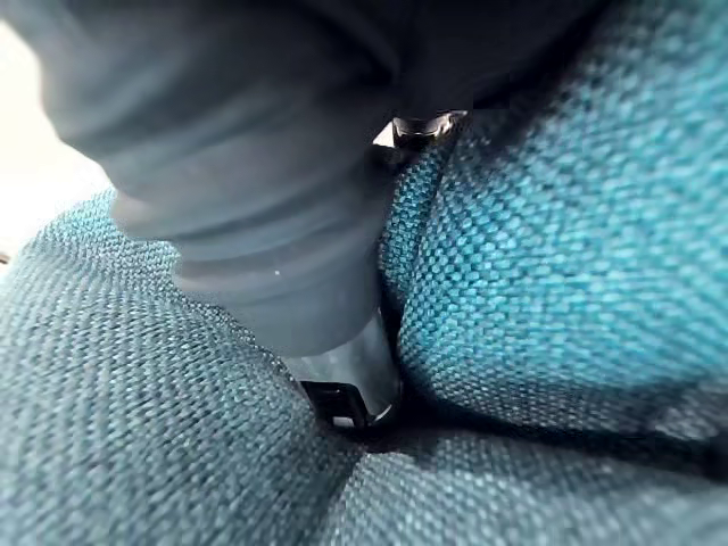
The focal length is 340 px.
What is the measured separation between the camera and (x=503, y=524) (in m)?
0.05

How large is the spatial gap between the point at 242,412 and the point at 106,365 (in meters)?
0.03

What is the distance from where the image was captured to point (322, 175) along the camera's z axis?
5.6cm

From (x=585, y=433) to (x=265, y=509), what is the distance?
0.06m

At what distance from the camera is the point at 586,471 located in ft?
0.18

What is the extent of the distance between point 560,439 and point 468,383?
1.9 centimetres

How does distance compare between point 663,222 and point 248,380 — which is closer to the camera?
point 663,222

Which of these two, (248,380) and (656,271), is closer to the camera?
(656,271)

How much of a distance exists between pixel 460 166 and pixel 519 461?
53 millimetres

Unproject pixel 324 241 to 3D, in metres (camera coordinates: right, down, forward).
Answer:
(-0.005, -0.008, 0.062)

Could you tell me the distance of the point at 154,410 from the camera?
2.41 inches

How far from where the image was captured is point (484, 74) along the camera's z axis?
0.180ft

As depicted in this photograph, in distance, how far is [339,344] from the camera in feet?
0.22

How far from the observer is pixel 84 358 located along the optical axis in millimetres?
63

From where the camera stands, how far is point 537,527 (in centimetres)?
5.2

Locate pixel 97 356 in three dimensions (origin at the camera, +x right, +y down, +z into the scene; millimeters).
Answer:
(-48, 13, 64)

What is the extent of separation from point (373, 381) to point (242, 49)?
6.1 cm

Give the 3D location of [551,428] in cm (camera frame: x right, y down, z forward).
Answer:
(3.7, 2.6, 6.4)

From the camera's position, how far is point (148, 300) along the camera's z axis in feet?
0.24

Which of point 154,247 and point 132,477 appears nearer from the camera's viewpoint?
point 132,477

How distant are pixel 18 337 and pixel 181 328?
0.094 ft
